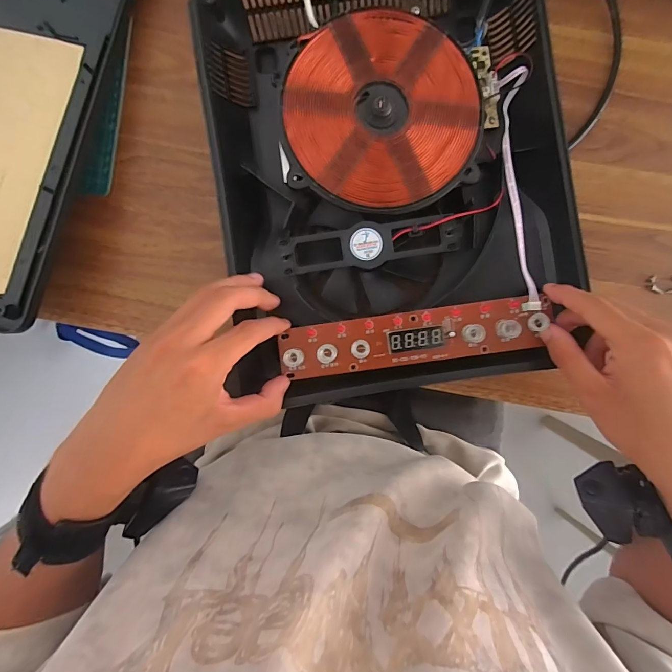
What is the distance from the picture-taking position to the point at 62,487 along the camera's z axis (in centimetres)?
25.6

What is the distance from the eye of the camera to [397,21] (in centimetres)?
28.3

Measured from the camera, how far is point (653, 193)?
32.1 cm

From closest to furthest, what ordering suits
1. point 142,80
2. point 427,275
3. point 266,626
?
point 266,626
point 427,275
point 142,80

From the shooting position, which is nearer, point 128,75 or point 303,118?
point 303,118

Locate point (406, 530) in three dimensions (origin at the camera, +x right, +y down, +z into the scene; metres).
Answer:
(0.054, 0.143, 0.298)

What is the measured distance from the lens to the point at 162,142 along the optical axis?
357 millimetres

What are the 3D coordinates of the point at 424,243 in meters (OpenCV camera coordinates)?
(0.075, -0.079, 0.317)

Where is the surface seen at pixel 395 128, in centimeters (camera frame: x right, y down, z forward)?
(4.7, -16.3, 28.9)

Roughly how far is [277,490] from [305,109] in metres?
0.297

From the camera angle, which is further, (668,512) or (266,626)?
(668,512)

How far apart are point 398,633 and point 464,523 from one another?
0.296 feet

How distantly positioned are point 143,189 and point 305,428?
0.936 feet

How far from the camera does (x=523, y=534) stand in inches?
13.37

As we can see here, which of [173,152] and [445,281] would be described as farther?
[173,152]

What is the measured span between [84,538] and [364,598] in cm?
17.8

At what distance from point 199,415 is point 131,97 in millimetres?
300

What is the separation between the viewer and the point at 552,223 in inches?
11.68

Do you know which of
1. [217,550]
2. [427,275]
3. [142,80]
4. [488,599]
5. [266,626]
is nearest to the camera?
[266,626]

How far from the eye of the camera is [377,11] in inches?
11.19

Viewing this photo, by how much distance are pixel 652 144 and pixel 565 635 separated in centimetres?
39.1

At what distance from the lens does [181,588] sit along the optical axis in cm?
25.3

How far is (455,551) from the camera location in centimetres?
25.4
